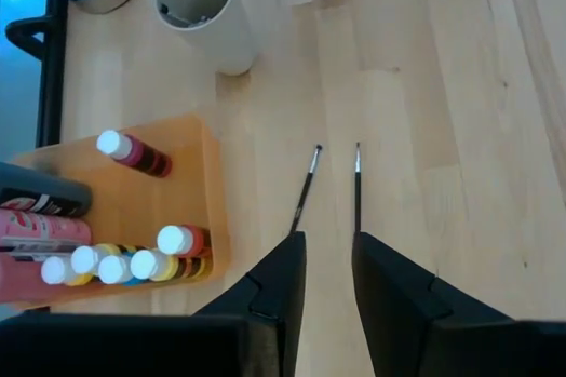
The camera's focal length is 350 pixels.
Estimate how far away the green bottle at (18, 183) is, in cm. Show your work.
Physical span ≈ 4.3 cm
Edges: (15, 208), (20, 167)
Span in pixels = √((20 - 15)² + (208 - 167)²) = 41 px
Depth = focal length · physical span / span in pixels = 350 · 4.3 / 41 = 36.7 cm
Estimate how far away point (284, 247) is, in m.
0.09
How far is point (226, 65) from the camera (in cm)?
42.6
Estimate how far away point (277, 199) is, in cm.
41.8
